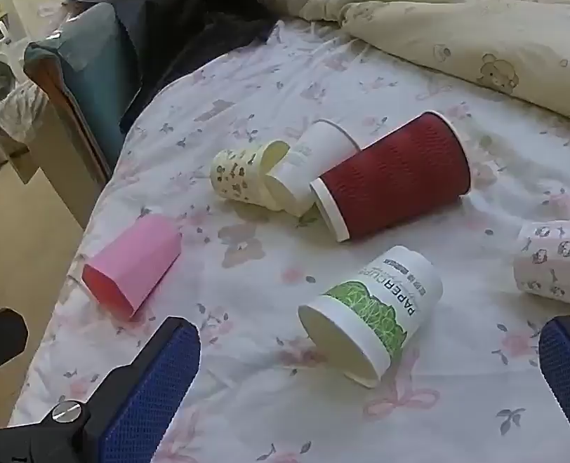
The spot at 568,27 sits 393 millimeters from the camera.
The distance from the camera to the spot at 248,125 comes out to 564 millimeters.
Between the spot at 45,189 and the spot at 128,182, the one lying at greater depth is the spot at 45,189.
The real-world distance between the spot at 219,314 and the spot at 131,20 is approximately 544 millimeters.
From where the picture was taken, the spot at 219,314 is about 364 millimeters away.
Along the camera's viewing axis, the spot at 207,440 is 281 millimeters out.
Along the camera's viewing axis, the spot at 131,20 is 640 millimeters out.
